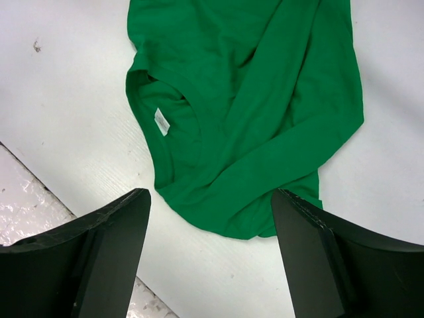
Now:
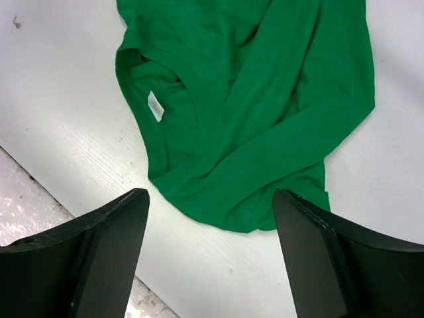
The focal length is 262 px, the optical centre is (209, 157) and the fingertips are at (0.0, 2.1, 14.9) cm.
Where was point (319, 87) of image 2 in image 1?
[312, 103]
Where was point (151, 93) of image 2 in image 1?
[158, 109]
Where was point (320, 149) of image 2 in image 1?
[314, 160]
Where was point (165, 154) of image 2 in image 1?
[171, 165]
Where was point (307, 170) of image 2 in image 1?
[302, 180]
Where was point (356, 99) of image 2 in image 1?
[346, 114]
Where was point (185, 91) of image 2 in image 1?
[189, 108]
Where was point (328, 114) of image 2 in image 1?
[320, 128]
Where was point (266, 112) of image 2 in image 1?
[264, 126]
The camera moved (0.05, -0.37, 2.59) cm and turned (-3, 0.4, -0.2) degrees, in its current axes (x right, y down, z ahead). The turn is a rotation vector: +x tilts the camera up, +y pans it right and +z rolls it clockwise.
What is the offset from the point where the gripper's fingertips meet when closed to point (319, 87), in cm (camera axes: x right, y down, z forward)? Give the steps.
Match in image 1: (312, 103)
Lens distortion: small
With the camera's turn undone = (312, 103) rotated by (3, -0.4, 0.2) degrees = (311, 89)
Disparity in x = 311 - 319 = -8 px, too small to triangulate
Depth by eye ~ 30.0 cm
Right of the camera ~ 12.7 cm
Down from the camera ~ -8.2 cm
Offset = (right, down, depth) - fingertips = (12.7, -8.2, 30.0) - (0.0, 2.1, 14.9) = (12.7, -10.3, 15.1) cm
Between the fingers? no
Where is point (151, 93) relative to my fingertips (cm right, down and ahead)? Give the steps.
Match in image 1: (158, 109)
Lens distortion: small
With the camera's turn undone = (158, 109) rotated by (3, -0.4, 0.2) degrees = (156, 94)
Disparity in x = 156 - 151 = 5 px, too small to triangulate
Depth by eye ~ 32.2 cm
Right of the camera ~ -7.2 cm
Down from the camera ~ -8.0 cm
Offset = (right, down, depth) - fingertips = (-7.2, -8.0, 32.2) - (0.0, 2.1, 14.9) = (-7.2, -10.1, 17.3) cm
Between the fingers? no
